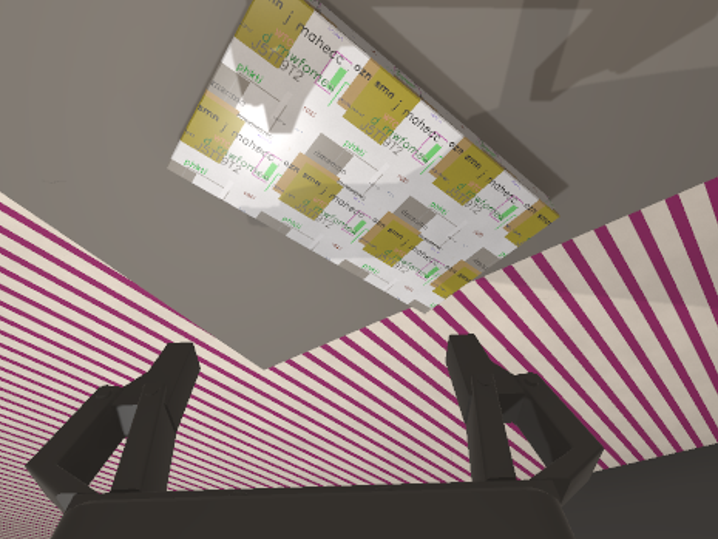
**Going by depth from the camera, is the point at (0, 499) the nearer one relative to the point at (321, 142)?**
No.

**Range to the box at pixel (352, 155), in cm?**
About 21.1 centimeters.

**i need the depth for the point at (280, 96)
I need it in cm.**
About 18.9 centimeters.

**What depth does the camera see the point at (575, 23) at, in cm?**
About 18.9 centimeters.

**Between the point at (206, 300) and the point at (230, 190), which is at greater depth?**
The point at (206, 300).

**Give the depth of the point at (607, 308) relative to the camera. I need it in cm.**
About 32.6 centimeters.

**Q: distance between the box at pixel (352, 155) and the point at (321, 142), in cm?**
About 1.7 centimeters.

